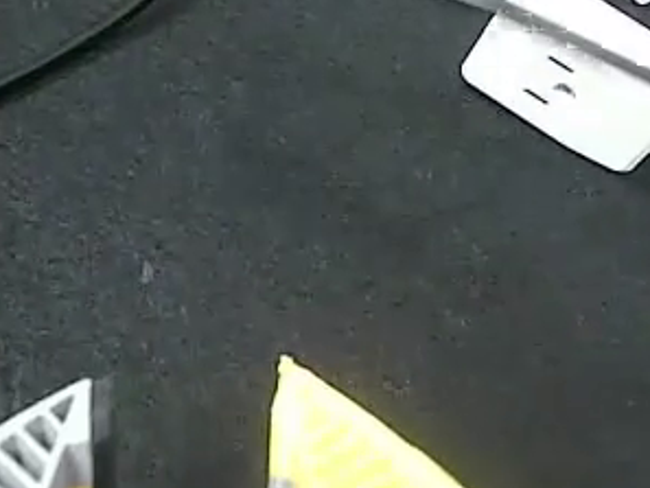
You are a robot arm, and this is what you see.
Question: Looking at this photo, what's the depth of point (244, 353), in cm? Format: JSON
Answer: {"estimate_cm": 20.4}

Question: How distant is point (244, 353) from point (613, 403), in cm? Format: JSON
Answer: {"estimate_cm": 7.8}

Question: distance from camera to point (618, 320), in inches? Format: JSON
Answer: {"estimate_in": 9.2}

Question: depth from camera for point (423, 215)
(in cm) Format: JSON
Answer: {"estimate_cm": 23.9}

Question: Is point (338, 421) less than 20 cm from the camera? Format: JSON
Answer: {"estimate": true}

